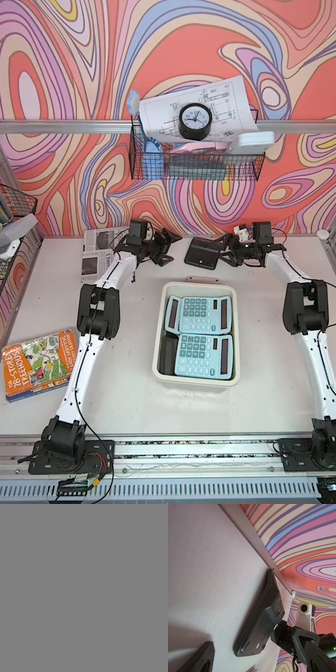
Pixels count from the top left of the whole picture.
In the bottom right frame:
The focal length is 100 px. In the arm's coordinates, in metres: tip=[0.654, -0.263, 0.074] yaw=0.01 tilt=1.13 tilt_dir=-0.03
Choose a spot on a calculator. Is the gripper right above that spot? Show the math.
Calculator: at (260, 621)
Where the gripper would land: (224, 628)
Gap right in the picture: about 0.051 m
Gap up in the picture: about -0.027 m (as if seen from straight overhead; perspective puts the point's pixel above the landing spot)
Picture right, in the arm's axes = (cos(yaw), sin(yaw)) = (cos(0.01), sin(0.01)) = (1.000, 0.010)
Picture up, in the arm's axes = (-sin(yaw), cos(yaw)) = (-0.010, 1.000)
Move = gap right * picture right + gap up * picture up = 0.051 * (1.000, 0.010) + (-0.027) * (-0.010, 1.000) = (0.051, -0.026) m
Target = tip + move = (0.654, -0.263) + (0.051, -0.026) = (0.705, -0.289) m
Distance to move = sqrt(0.051^2 + (-0.026)^2) = 0.057 m
Lined up (within 0.02 m)? 0.057 >= 0.02, so no
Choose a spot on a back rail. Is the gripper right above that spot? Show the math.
Back rail: at (260, 544)
Where the gripper would land: (224, 628)
Gap right in the picture: about 0.110 m
Gap up in the picture: about 0.075 m
Picture right, in the arm's axes = (cos(yaw), sin(yaw)) = (cos(0.01), sin(0.01)) = (1.000, 0.010)
Picture up, in the arm's axes = (-sin(yaw), cos(yaw)) = (-0.010, 1.000)
Move = gap right * picture right + gap up * picture up = 0.110 * (1.000, 0.010) + 0.075 * (-0.010, 1.000) = (0.109, 0.076) m
Target = tip + move = (0.654, -0.263) + (0.109, 0.076) = (0.763, -0.187) m
Distance to move = sqrt(0.109^2 + 0.076^2) = 0.133 m
Lined up (within 0.02 m)? 0.133 >= 0.02, so no
